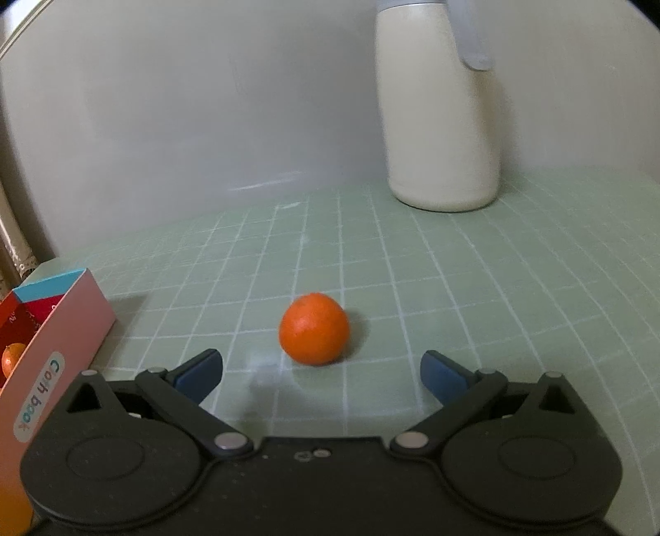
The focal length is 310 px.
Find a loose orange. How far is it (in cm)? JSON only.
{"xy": [314, 328], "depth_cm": 15.0}
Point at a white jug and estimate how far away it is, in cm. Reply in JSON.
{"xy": [440, 111], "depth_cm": 22.1}
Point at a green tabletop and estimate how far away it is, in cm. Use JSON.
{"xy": [475, 296], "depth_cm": 18.4}
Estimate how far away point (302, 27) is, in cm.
28.2
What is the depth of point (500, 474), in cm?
4.1
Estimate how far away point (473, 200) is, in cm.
26.8
